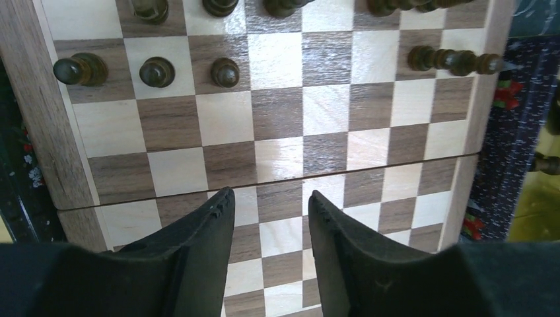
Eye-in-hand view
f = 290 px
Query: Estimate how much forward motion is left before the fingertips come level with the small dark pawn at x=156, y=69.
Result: around 1.1in
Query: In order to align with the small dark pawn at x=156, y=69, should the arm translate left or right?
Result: left
